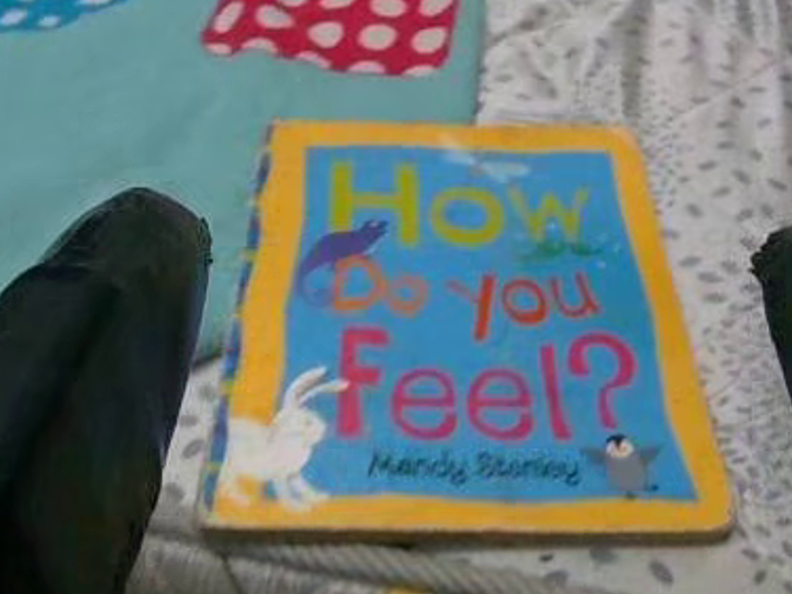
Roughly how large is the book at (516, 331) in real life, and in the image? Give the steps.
True size ≈ 16.8 cm
Opposite edges: (236, 328), (683, 333)
Apparent size = √((683 - 236)² + (333 - 328)²) = 447 px
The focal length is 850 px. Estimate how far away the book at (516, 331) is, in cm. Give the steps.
Depth = focal length × true size / apparent size = 850 × 16.8 / 447 = 31.9 cm
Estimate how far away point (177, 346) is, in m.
0.09
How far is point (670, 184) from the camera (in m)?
0.38
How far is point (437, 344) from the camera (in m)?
0.32
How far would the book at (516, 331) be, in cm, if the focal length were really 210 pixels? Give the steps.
Depth = focal length × true size / apparent size = 210 × 16.8 / 447 = 7.9 cm
